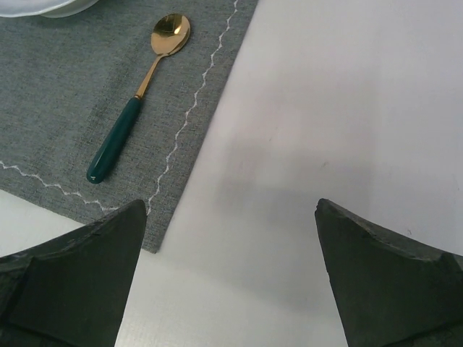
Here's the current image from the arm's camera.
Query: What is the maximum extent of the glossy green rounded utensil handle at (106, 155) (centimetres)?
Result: I'd say 8.5 centimetres.
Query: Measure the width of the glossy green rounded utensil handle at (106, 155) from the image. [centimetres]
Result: Maybe 1.5 centimetres.
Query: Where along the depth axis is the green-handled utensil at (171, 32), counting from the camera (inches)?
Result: Looks like 10.6 inches.
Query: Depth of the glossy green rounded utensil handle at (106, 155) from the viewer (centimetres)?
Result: Close to 23.5 centimetres.
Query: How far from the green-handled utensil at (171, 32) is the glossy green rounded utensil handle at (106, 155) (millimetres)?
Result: That's roughly 134 millimetres.
